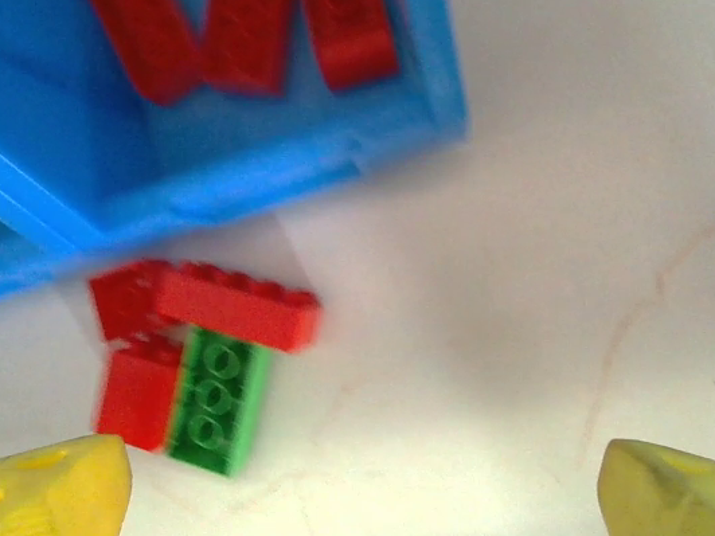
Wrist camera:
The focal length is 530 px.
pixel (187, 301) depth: 22.1 cm
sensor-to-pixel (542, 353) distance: 22.3 cm
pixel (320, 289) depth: 24.2 cm
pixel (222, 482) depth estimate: 24.9 cm
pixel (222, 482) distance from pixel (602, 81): 24.8 cm
